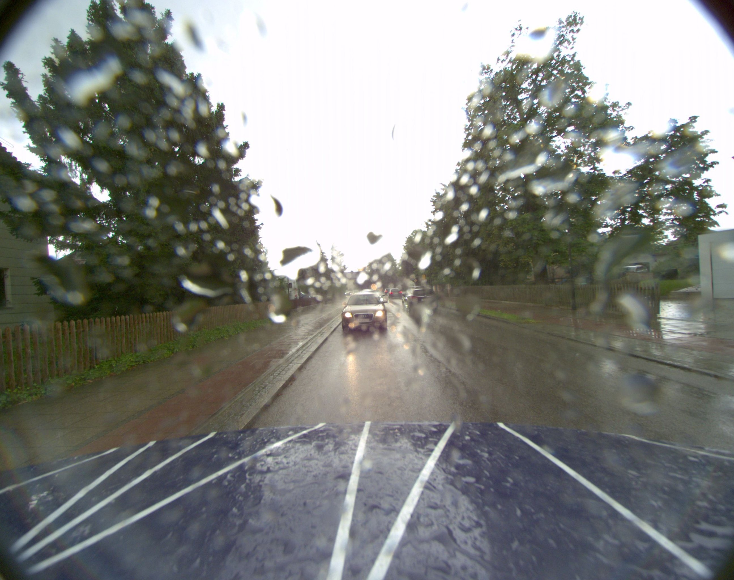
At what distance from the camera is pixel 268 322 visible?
12.4 meters

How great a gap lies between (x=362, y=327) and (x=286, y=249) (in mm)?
9114

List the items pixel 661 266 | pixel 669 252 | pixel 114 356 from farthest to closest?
1. pixel 661 266
2. pixel 669 252
3. pixel 114 356

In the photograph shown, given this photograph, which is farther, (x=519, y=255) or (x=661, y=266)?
(x=661, y=266)

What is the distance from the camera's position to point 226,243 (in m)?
8.43

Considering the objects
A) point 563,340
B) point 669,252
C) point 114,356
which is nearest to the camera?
point 114,356

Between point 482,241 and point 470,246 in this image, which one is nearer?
point 482,241

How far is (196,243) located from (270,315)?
582 cm

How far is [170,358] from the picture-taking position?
6250 millimetres

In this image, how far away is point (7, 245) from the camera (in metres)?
7.33

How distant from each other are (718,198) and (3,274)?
29237 millimetres

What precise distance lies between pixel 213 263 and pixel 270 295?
574cm

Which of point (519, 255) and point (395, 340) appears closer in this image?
point (395, 340)

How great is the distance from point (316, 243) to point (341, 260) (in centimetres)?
1201

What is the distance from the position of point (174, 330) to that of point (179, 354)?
0.65 meters

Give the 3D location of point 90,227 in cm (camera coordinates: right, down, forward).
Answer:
(-783, -183, 727)

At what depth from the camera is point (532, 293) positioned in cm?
1362

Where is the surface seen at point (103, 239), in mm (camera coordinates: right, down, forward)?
(-6492, -1309, 6320)

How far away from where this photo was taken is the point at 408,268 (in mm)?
44405

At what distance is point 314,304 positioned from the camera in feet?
74.9

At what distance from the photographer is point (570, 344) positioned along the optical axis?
259 inches

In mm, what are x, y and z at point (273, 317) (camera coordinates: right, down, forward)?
(-4922, 1305, 13424)

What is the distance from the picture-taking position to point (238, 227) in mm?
8109
